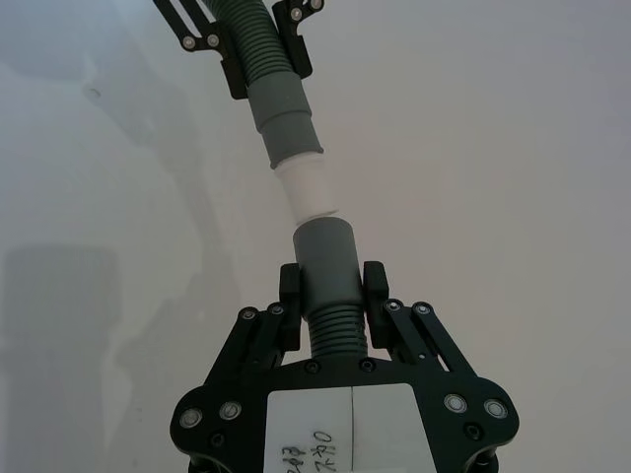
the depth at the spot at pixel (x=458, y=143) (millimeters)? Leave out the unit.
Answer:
397
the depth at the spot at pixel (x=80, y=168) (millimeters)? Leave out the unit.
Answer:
250
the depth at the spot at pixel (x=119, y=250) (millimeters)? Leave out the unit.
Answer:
245
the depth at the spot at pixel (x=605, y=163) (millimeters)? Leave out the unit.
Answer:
384
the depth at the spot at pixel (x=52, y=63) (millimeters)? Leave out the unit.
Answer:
270
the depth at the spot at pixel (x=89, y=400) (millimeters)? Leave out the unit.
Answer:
200
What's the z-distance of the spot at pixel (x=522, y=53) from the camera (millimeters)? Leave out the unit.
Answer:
429
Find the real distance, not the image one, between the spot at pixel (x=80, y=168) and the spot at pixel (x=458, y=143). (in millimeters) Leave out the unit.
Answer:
339
